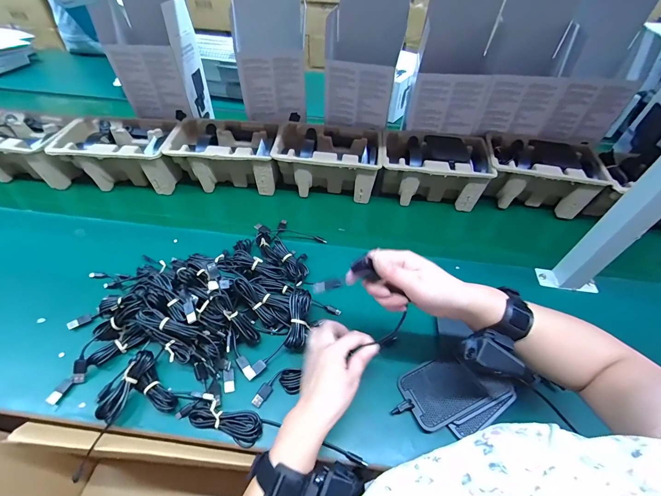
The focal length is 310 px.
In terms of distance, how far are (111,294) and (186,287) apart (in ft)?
0.50

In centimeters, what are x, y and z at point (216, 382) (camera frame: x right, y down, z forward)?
(-15.9, 18.8, 43.6)

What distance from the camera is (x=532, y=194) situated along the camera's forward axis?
2.223 feet

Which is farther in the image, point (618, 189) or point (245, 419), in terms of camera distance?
point (618, 189)

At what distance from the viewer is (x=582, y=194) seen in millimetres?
628

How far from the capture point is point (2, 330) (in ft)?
1.59

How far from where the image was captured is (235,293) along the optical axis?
499mm

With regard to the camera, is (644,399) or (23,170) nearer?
(644,399)

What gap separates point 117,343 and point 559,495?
0.52m

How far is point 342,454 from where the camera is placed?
0.39 m

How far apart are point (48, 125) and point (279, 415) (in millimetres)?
780

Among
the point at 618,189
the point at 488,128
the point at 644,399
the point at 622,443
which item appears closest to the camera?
the point at 622,443

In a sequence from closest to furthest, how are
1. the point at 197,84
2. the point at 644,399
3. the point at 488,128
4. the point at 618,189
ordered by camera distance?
the point at 644,399, the point at 618,189, the point at 488,128, the point at 197,84

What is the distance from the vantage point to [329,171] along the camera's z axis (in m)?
0.67

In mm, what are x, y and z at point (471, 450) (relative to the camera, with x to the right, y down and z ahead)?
(124, 178, 274)

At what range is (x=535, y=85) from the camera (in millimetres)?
631

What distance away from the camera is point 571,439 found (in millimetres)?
263

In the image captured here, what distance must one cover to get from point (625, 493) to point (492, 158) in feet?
1.88

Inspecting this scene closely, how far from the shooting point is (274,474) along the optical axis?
300 millimetres

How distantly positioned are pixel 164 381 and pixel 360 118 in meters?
0.65

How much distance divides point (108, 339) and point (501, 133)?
33.28 inches

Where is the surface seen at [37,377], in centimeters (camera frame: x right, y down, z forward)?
(-41.0, 18.1, 43.8)

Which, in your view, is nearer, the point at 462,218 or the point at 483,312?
the point at 483,312
